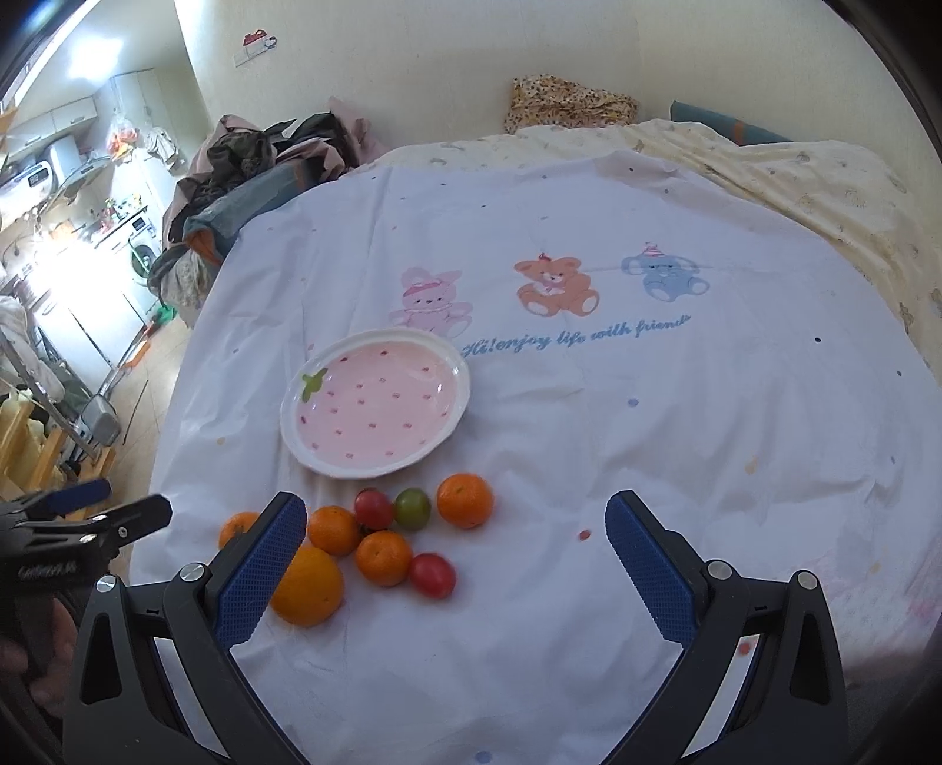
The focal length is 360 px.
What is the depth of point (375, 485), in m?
0.311
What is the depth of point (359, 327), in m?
0.465
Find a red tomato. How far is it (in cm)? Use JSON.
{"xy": [433, 577], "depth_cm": 22.8}
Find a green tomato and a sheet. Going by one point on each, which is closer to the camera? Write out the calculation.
Green tomato: pixel (413, 505), depth ≈ 27.4 cm
Sheet: pixel (662, 338), depth ≈ 35.2 cm
Depths: 27.4 < 35.2
Answer: green tomato
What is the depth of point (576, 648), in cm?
17.7
